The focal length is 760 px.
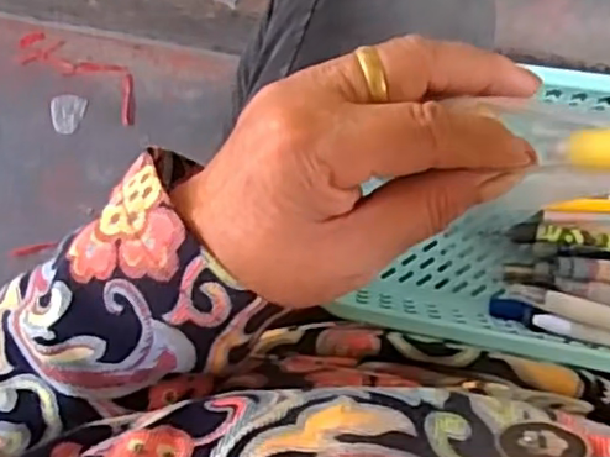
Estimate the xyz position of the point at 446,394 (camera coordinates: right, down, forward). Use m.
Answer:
(0.043, 0.052, 0.252)

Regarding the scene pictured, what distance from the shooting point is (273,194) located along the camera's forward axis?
0.23 m

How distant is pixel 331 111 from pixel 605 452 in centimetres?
12.1

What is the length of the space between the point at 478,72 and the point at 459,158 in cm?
3.2

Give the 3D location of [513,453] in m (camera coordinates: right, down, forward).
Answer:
(0.057, 0.063, 0.225)

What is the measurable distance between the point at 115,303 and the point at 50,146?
653mm

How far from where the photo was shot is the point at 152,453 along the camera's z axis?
22.2cm

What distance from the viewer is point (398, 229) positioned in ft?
0.81

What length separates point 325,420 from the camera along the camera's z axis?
9.16 inches

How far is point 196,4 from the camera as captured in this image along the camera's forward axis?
700 millimetres

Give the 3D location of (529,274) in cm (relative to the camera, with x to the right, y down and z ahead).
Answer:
(10.7, 2.2, 39.0)

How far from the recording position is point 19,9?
83.4 centimetres

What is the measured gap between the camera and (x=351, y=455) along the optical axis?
0.22 metres

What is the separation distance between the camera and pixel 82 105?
860mm

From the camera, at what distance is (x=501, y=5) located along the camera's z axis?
2.133ft

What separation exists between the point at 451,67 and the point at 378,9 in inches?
6.85

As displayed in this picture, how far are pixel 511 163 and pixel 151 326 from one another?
129 mm

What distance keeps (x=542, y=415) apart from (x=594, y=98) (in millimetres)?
185
